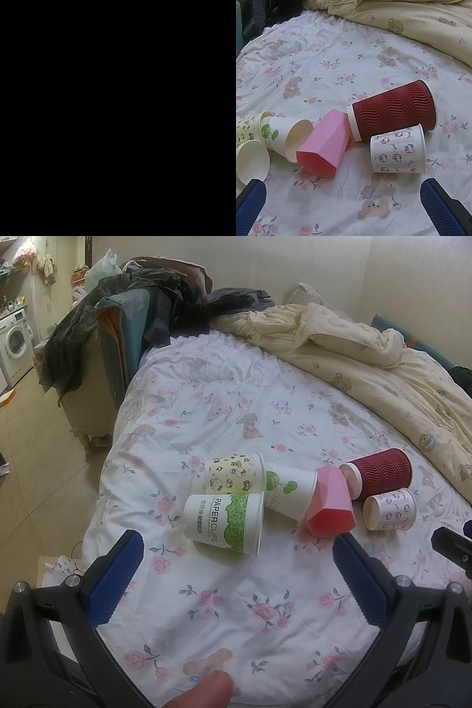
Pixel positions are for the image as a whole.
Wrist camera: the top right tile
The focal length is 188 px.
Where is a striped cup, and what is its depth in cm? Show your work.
Pixel: (397, 150)
Endpoints: (397, 130), (399, 172)
Span in the image = sqrt((399 - 397)**2 + (172 - 130)**2) = 42 px
Physical span ~ 5.6 cm
Depth = focal length * physical span / span in the image = 188 * 5.6 / 42 = 25.1 cm
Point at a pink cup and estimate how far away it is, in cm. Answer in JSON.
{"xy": [325, 144], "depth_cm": 25.1}
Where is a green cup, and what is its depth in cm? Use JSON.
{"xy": [243, 159], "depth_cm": 25.6}
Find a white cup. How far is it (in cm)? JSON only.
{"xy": [286, 138], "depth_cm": 25.9}
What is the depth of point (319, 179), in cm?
28.1
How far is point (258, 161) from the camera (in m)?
0.29
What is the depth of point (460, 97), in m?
0.31
